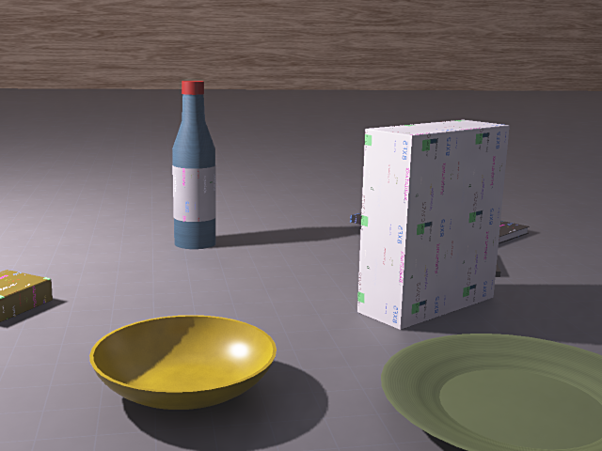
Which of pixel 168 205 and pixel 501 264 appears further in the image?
pixel 168 205

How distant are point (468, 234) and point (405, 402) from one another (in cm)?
27.9

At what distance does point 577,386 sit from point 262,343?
274 mm

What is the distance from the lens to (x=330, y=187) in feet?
4.834

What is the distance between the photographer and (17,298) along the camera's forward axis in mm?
770

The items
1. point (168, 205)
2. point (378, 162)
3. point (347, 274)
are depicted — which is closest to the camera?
point (378, 162)

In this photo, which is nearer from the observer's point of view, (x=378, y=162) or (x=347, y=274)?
(x=378, y=162)

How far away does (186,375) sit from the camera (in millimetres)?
638

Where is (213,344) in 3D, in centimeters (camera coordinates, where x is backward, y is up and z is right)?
(-67.7, -11.0, -8.2)

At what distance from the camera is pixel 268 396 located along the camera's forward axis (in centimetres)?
61.3

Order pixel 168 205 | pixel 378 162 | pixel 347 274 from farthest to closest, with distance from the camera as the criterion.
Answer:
pixel 168 205, pixel 347 274, pixel 378 162

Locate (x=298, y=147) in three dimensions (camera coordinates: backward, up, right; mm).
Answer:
(-1986, 210, -6)

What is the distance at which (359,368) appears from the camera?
0.670 meters

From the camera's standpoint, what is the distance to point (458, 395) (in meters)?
0.617

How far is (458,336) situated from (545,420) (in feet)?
0.451

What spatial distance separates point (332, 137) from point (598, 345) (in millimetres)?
1530

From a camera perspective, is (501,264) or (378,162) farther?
(501,264)

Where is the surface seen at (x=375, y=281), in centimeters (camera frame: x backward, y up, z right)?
(-77.7, -5.9, 7.9)

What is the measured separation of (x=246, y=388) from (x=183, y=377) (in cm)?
8.3

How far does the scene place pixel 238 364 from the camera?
0.651 m

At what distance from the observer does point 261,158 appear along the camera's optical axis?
1.805m

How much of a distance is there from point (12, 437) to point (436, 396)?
1.100 feet

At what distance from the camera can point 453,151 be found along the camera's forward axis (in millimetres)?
758
